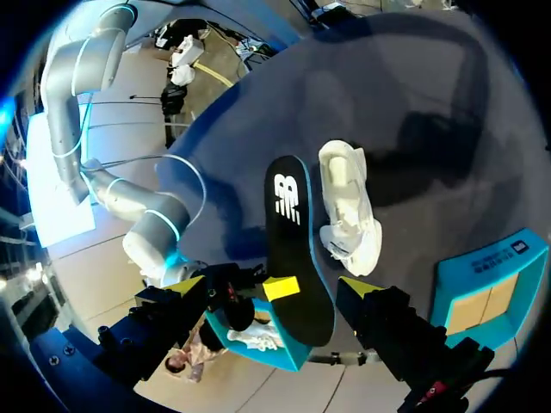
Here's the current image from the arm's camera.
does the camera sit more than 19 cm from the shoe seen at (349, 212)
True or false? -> true
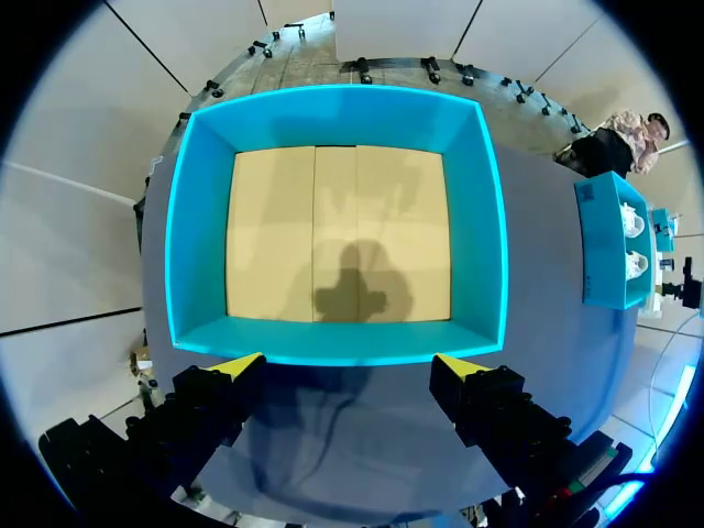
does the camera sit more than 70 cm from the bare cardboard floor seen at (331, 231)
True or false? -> false
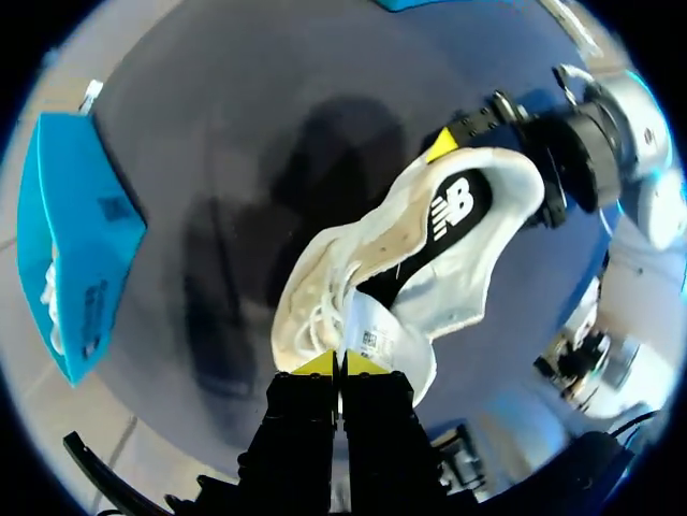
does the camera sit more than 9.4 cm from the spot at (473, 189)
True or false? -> true
